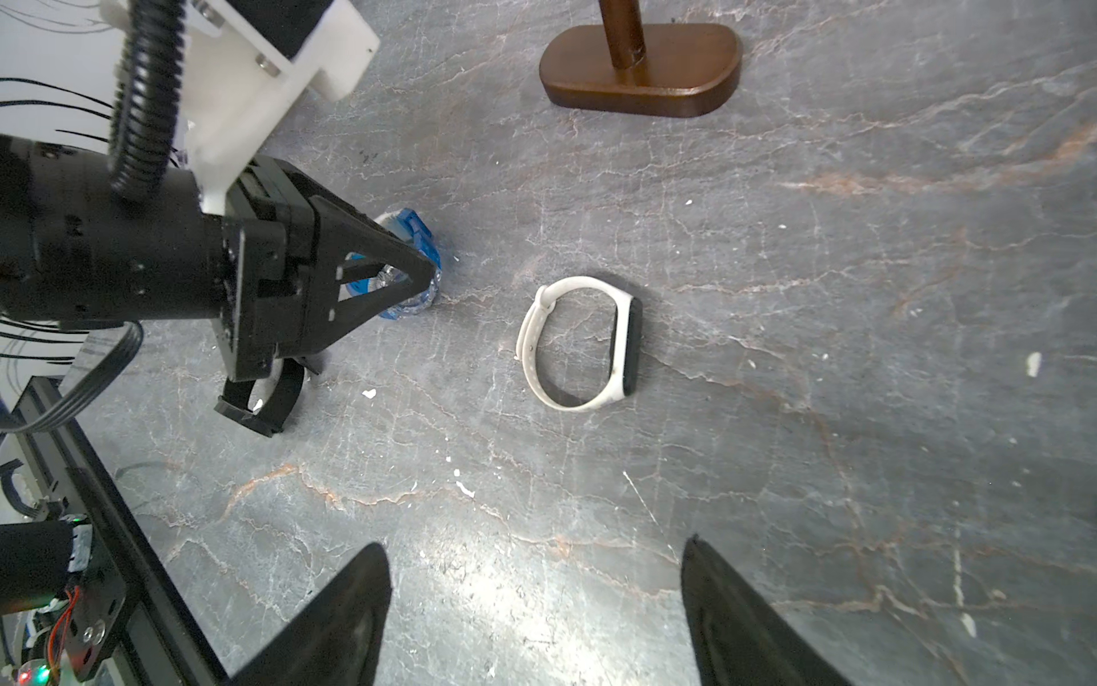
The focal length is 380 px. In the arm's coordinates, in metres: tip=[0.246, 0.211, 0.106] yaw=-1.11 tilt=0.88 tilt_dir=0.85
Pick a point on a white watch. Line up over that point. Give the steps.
White watch: pixel (630, 310)
Going straight down, the gripper lands at: (625, 524)
Error right in the picture ~ 0.013 m
Error up in the picture ~ 0.091 m
Picture right, in the arm's axes = (cos(yaw), sin(yaw)) = (cos(-1.11), sin(-1.11)) = (0.445, -0.896)
Picture up, in the arm's axes = (-sin(yaw), cos(yaw)) = (0.896, 0.445)
Move = error right * picture right + error up * picture up = 0.013 * (0.445, -0.896) + 0.091 * (0.896, 0.445) = (0.087, 0.029) m
Goal = tip + move = (0.246, 0.211) + (0.087, 0.029) = (0.333, 0.240) m
Distance to move = sqrt(0.087**2 + 0.029**2) = 0.092 m
Lined up before the move (within 0.02 m)? 0.092 >= 0.02, so no
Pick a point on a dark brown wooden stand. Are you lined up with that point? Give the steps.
Dark brown wooden stand: pixel (672, 75)
Going straight down, the gripper lands at: (625, 524)
Error right in the picture ~ 0.045 m
Error up in the picture ~ 0.219 m
Picture right, in the arm's axes = (cos(yaw), sin(yaw)) = (cos(-1.11), sin(-1.11)) = (0.445, -0.896)
Picture up, in the arm's axes = (-sin(yaw), cos(yaw)) = (0.896, 0.445)
Move = error right * picture right + error up * picture up = 0.045 * (0.445, -0.896) + 0.219 * (0.896, 0.445) = (0.216, 0.057) m
Goal = tip + move = (0.246, 0.211) + (0.216, 0.057) = (0.462, 0.268) m
Distance to move = sqrt(0.216**2 + 0.057**2) = 0.223 m
Lined up (within 0.02 m)? 0.223 >= 0.02, so no
